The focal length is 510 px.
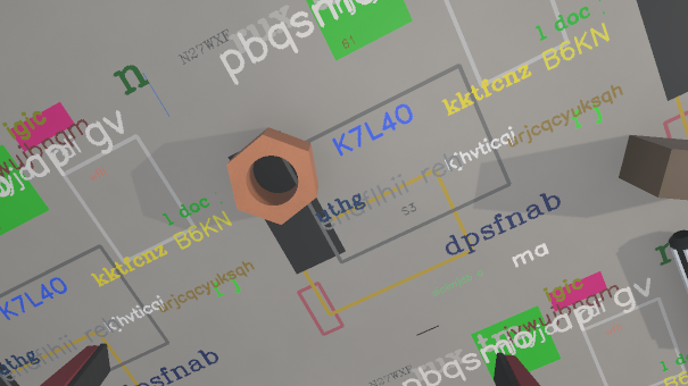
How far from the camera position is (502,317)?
0.928 ft

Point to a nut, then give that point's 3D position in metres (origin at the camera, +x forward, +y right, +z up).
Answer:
[258, 195], at (0.247, -0.041, -0.001)

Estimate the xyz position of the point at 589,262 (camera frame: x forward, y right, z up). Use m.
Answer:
(0.273, 0.132, -0.038)

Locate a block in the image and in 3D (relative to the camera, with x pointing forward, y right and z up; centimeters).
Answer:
[668,167], at (22.3, 14.2, 1.1)

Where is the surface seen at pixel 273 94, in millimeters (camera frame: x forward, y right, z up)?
(246, -34, 48)

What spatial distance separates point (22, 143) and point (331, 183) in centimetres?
15.4

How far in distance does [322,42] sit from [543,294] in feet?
0.59

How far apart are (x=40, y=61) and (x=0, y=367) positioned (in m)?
0.18

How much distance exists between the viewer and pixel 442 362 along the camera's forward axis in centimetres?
29.1

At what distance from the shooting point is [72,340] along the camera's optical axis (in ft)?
0.93

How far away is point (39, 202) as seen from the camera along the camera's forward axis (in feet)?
0.86

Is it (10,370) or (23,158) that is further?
(10,370)

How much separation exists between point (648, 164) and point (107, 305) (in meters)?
0.28

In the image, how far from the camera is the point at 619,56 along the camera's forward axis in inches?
9.53

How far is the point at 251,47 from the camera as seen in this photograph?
239 mm

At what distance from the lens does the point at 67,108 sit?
0.25 m

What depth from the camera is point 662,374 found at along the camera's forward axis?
29.5 cm

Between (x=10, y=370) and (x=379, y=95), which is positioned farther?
(x=10, y=370)

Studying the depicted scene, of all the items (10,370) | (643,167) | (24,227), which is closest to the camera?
(643,167)
